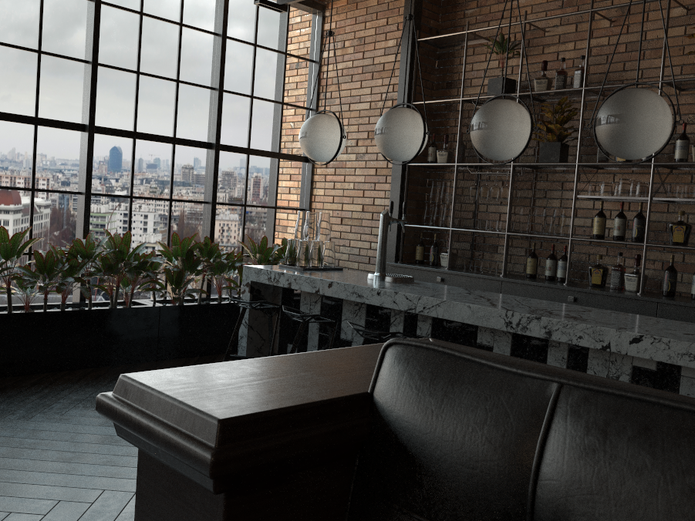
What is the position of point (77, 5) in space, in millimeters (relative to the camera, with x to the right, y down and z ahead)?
(-2172, -2057, 5439)

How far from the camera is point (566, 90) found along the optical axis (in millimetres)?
5283

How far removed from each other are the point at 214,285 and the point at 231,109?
5.64 ft

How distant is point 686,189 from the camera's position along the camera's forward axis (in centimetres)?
474

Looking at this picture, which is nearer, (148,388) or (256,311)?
(148,388)

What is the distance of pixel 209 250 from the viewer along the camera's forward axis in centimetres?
598

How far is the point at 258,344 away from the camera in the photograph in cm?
496

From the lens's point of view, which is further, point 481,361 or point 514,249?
point 514,249

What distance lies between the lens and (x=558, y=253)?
5.72 m

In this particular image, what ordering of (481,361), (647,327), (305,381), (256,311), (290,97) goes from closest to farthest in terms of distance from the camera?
1. (481,361)
2. (305,381)
3. (647,327)
4. (256,311)
5. (290,97)

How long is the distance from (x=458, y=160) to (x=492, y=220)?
2.11 ft

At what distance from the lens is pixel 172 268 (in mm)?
5769

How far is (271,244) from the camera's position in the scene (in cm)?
708

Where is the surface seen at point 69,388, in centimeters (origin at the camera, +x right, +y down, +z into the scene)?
(-189, 87, 463)

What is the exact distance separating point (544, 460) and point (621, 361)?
2943 mm

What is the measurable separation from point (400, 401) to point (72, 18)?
5718 mm

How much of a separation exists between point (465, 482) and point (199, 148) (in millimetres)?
6143

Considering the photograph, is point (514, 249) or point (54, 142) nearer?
point (54, 142)

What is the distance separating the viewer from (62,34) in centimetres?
537

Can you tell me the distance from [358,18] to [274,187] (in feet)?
6.20

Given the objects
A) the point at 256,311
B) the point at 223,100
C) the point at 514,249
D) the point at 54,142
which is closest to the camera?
the point at 256,311

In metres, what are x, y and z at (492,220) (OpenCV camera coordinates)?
(1.31, -0.37, 6.18)

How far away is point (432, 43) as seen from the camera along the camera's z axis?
646cm
